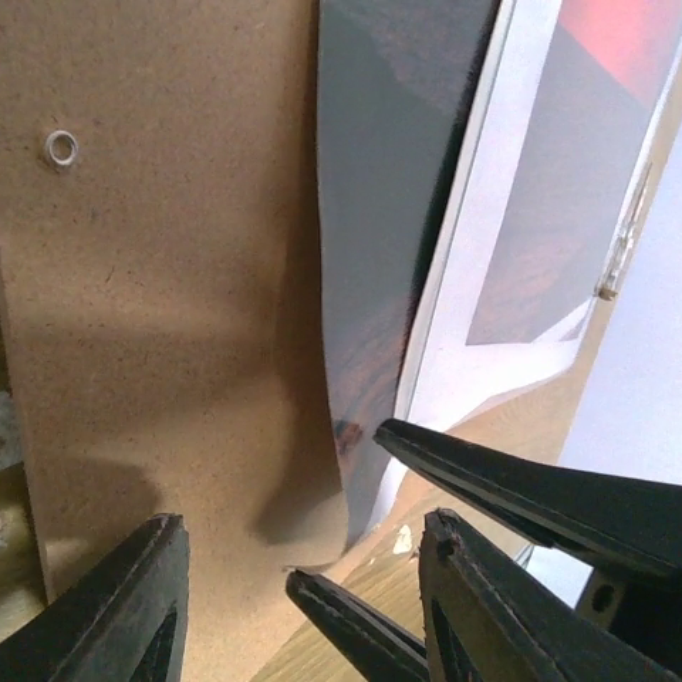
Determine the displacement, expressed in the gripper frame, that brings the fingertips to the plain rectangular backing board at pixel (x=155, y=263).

left by 2.3 cm, up by 4.7 cm, forward by 1.1 cm

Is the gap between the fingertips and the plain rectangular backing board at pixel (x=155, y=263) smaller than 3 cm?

no

